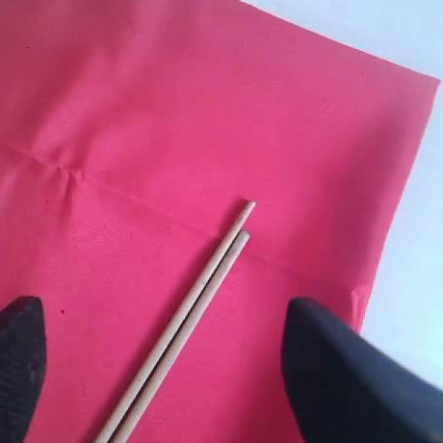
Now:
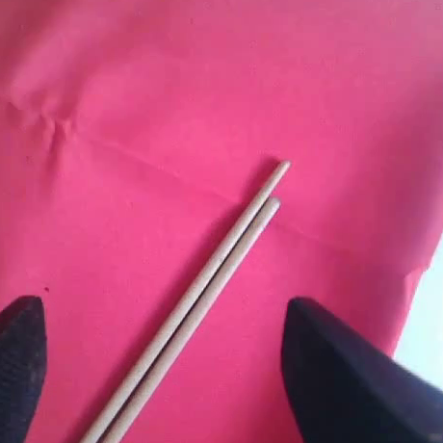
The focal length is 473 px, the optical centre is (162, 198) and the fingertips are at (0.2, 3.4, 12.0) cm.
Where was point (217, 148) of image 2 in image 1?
[198, 192]
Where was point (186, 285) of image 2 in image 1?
[176, 306]
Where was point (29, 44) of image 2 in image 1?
[47, 111]
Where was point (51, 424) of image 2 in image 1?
[65, 429]
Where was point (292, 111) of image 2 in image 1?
[256, 161]
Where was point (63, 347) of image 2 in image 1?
[75, 361]
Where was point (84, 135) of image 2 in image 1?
[92, 182]
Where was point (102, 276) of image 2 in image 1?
[107, 300]
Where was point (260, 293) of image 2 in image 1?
[237, 311]
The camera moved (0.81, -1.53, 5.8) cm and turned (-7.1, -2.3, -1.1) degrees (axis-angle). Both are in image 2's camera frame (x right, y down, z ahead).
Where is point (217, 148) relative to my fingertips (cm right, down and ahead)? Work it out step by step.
Same point in image 1: (198, 192)
Lens distortion: small
Without the rotation = (198, 192) rotated by (7.1, 2.3, 1.1) degrees = (218, 134)
Parallax in y = 134 − 148 = -14 px
Pixels from centre = 134 − 198 = -64 px
Depth = (focal length × move down − pixels from centre × move ahead) / parallax = (473 × (-1.53) − (-64) × 5.8) / (-14) = (-723.69 − (-371.2)) / (-14) = -352.49 / (-14) = 25.2 cm
Right of the camera = (x − centre x) × depth / focal length = (217 − 162) × 25.2 / 473 = 2.9 cm
Down from the camera = (y − centre y) × depth / focal length = (148 − 198) × 25.2 / 473 = -2.7 cm
Offset = (right, down, depth) − fingertips = (2.9, -2.7, 25.2) − (0.2, 3.4, 12.0) = (2.7, -6.1, 13.2) cm
If I closed now, would that point be between the fingertips? no
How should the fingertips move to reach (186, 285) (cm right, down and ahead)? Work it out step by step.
Same point in image 1: (176, 306)
Lens distortion: small
Without the rotation = (176, 306) rotated by (7.1, 2.3, 1.1) degrees = (193, 246)
Parallax in y = 246 − 285 = -39 px
Pixels from centre = 246 − 198 = 48 px
Depth = (focal length × move down − pixels from centre × move ahead) / parallax = (473 × (-1.53) − 48 × 5.8) / (-39) = (-723.69 − 278.4) / (-39) = -1002.09 / (-39) = 25.7 cm
Right of the camera = (x − centre x) × depth / focal length = (186 − 162) × 25.7 / 473 = 1.3 cm
Down from the camera = (y − centre y) × depth / focal length = (285 − 198) × 25.7 / 473 = 4.7 cm
Offset = (right, down, depth) − fingertips = (1.3, 4.7, 25.7) − (0.2, 3.4, 12.0) = (1.1, 1.3, 13.7) cm
If I closed now, would that point be between the fingertips? no
